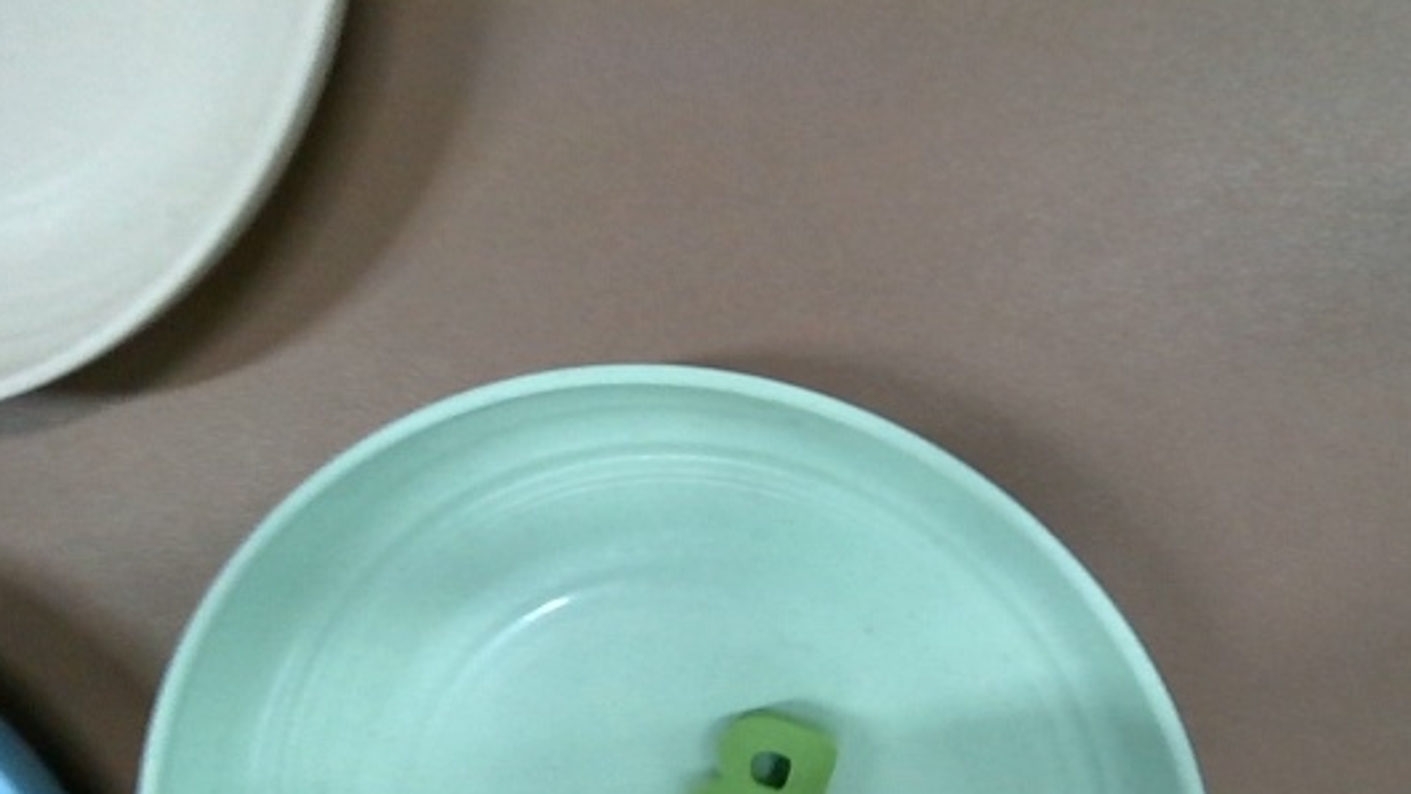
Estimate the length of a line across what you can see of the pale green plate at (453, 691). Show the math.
Physical size ≈ 19.3 cm
Edge pixels: (145, 776), (1196, 776)
Size in pixels = 1196 - 145 = 1051 px
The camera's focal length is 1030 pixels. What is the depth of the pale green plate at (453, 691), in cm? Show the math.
Depth = focal length · physical size / size in pixels = 1030 · 19.3 / 1051 = 18.9 cm
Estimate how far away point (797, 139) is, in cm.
19.1
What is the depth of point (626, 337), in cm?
20.0
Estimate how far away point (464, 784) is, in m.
0.214
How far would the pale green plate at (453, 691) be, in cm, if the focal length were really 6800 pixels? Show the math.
Depth = focal length · physical size / size in pixels = 6800 · 19.3 / 1051 = 124.9 cm
